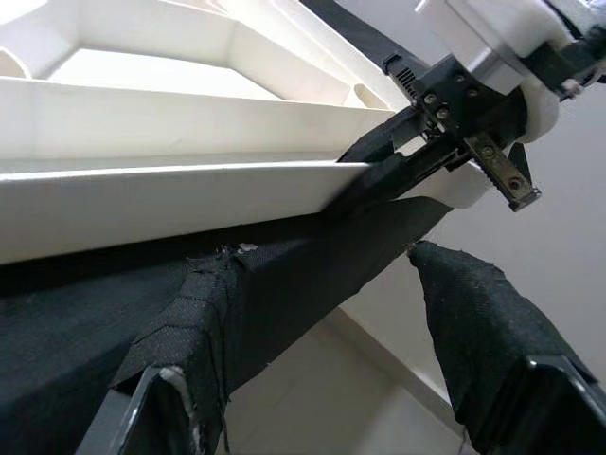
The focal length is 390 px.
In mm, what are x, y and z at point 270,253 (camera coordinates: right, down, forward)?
(-14, 12, 169)

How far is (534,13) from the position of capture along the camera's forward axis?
0.120 m

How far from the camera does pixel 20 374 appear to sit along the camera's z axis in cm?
10.7

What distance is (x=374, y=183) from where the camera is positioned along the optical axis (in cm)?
19.8

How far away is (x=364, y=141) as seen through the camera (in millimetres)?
214

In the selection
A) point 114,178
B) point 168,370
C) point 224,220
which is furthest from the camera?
point 224,220

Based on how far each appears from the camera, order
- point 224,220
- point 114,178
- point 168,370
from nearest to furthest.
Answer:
point 168,370 → point 114,178 → point 224,220

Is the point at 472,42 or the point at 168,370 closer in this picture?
the point at 168,370

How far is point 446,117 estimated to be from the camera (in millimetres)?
184

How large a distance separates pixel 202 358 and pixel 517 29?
5.32 inches

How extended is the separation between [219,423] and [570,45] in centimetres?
15.5

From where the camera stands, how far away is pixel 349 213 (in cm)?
20.5

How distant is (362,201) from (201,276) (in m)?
0.132

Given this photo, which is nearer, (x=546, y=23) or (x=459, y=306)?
(x=459, y=306)

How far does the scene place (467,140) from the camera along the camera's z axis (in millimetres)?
183

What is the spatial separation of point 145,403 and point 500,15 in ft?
0.477

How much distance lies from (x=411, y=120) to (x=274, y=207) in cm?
8.9

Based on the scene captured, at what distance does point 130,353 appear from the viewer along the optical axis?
0.207 ft

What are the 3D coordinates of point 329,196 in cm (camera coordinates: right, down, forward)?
(1.4, -1.5, 19.8)

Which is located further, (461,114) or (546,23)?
(461,114)

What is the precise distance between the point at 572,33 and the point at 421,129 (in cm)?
8.1

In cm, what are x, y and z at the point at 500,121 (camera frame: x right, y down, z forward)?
(9.4, -5.0, 18.1)

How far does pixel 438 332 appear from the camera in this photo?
0.088 metres
